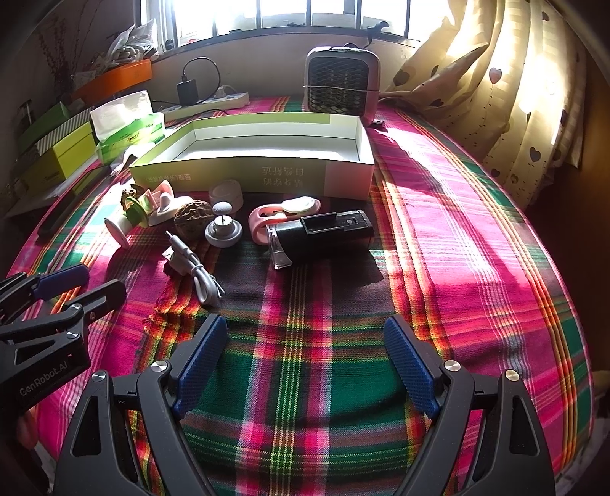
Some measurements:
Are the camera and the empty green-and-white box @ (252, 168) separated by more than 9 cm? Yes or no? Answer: Yes.
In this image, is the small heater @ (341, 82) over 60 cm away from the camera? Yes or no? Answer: No.
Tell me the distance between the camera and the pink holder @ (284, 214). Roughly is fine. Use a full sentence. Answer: The camera sees the pink holder @ (284, 214) at a depth of 15 cm.
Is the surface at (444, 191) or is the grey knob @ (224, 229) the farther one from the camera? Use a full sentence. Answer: Out of the surface at (444, 191) and the grey knob @ (224, 229), the one further from the camera is the surface at (444, 191).
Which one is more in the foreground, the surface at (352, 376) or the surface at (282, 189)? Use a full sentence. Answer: Looking at the surface at (352, 376) and the surface at (282, 189), what sits nearer the lens is the surface at (352, 376).
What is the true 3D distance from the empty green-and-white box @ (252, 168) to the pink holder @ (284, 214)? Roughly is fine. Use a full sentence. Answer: distance from the empty green-and-white box @ (252, 168) to the pink holder @ (284, 214) is roughly 6 cm
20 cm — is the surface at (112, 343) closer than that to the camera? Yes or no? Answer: Yes.
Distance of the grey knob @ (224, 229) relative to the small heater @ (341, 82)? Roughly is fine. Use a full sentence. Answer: The actual distance between the small heater @ (341, 82) and the grey knob @ (224, 229) is close to 28 cm.
